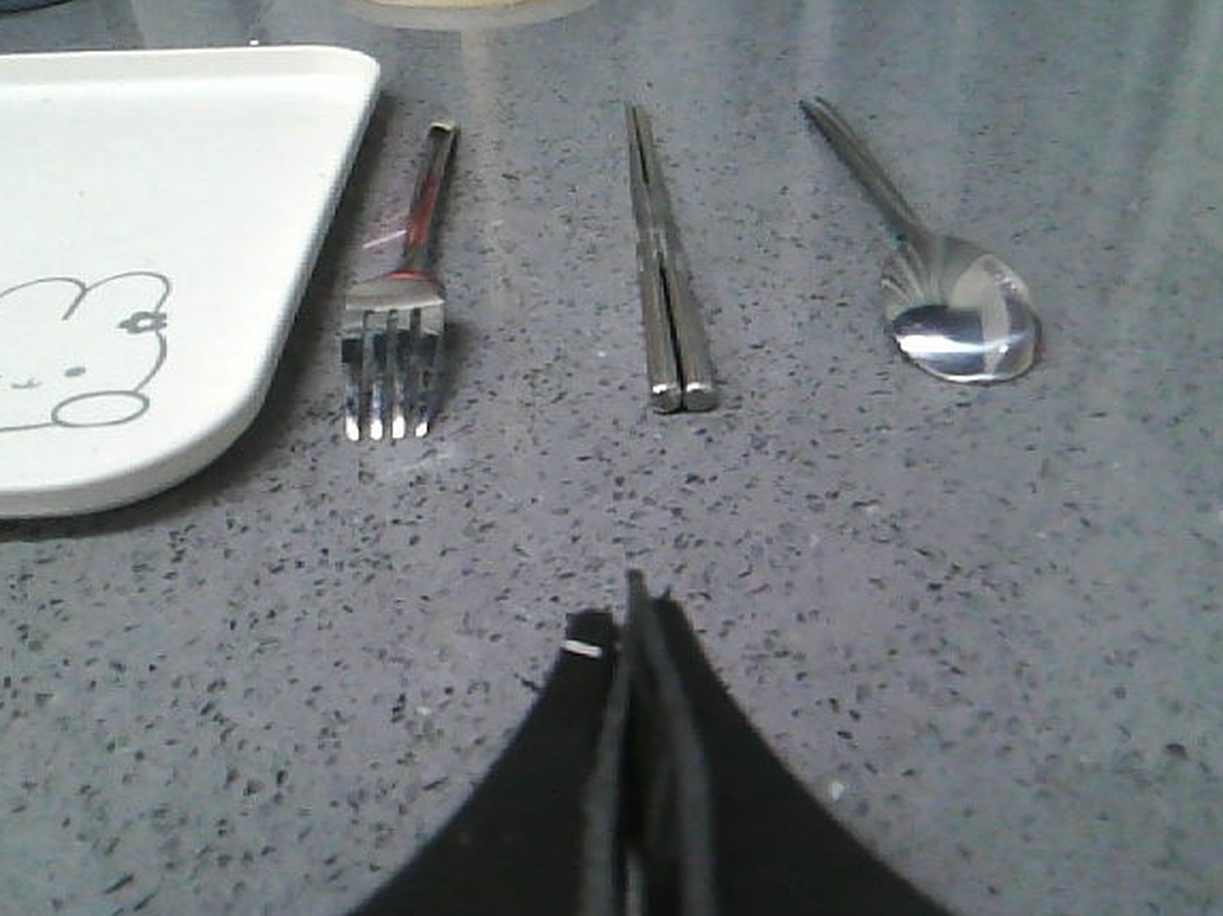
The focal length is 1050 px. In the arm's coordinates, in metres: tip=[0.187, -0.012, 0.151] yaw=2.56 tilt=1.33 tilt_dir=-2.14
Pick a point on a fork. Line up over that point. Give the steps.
Fork: at (393, 312)
Spot straight below the gripper: (663, 914)
Offset right in the picture ≈ -0.057 m
Offset up in the picture ≈ 0.138 m
Picture right, in the arm's axes = (cos(yaw), sin(yaw)) = (cos(2.56), sin(2.56)) = (-0.836, 0.549)
Picture up, in the arm's axes = (-sin(yaw), cos(yaw)) = (-0.549, -0.836)
Move = offset right × picture right + offset up × picture up = -0.057 × (-0.836, 0.549) + 0.138 × (-0.549, -0.836) = (-0.028, -0.147) m
New position = tip + move = (0.187, -0.012) + (-0.028, -0.147) = (0.159, -0.159) m
Length of the move = √((-0.028)² + (-0.147)²) = 0.150 m
Lined up before the move (within 0.02 m)? 0.150 ≥ 0.02, so no
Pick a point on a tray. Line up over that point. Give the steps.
Tray: at (137, 199)
Spot straight below the gripper: (663, 914)
Offset right in the picture ≈ -0.154 m
Offset up in the picture ≈ 0.229 m
Picture right, in the arm's axes = (cos(yaw), sin(yaw)) = (cos(2.56), sin(2.56)) = (-0.836, 0.549)
Picture up, in the arm's axes = (-sin(yaw), cos(yaw)) = (-0.549, -0.836)
Move = offset right × picture right + offset up × picture up = -0.154 × (-0.836, 0.549) + 0.229 × (-0.549, -0.836) = (0.003, -0.276) m
New position = tip + move = (0.187, -0.012) + (0.003, -0.276) = (0.190, -0.288) m
Length of the move = √(0.003² + (-0.276)²) = 0.276 m
Lined up before the move (within 0.02 m)? 0.276 ≥ 0.02, so no
